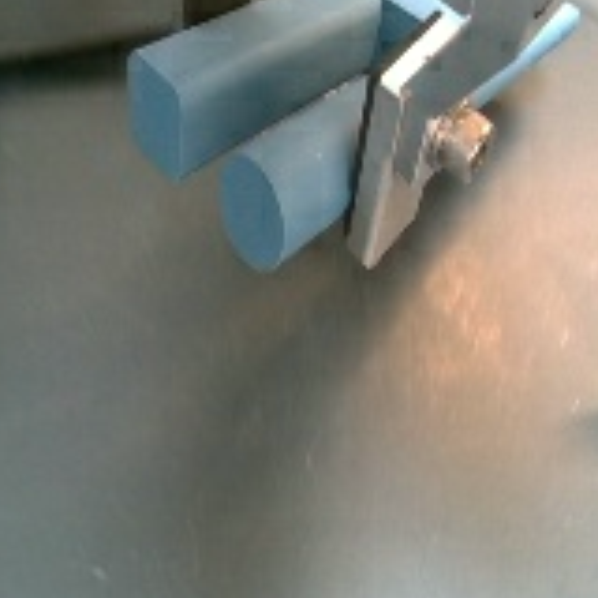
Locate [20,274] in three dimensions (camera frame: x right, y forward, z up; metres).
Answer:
(-0.090, 0.182, 0.006)

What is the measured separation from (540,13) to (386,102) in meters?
0.029

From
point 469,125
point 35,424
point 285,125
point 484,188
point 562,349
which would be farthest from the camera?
point 484,188

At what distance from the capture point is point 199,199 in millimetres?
199

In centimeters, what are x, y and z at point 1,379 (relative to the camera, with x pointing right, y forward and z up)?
(-8.8, 16.8, -1.8)

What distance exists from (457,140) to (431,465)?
78 millimetres

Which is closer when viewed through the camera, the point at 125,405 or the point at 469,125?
the point at 469,125

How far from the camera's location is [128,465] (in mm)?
160

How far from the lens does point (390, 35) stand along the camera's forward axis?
0.612 feet

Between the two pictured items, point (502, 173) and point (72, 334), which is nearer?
point (72, 334)

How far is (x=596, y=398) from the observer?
0.178 meters

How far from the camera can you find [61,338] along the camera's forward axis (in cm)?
17.4

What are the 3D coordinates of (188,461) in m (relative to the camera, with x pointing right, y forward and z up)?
(-0.031, 0.162, -0.034)

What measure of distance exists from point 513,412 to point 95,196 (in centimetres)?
14.3

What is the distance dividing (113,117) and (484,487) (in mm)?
156

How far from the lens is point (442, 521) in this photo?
161 millimetres

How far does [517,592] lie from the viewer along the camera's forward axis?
6.10 inches

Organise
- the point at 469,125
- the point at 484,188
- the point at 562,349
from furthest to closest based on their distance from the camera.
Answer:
the point at 484,188
the point at 562,349
the point at 469,125

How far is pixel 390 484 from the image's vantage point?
0.164 m

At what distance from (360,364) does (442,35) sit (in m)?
0.085

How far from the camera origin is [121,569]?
150mm

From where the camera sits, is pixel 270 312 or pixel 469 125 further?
pixel 270 312

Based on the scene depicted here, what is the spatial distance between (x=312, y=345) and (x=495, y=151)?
91 mm
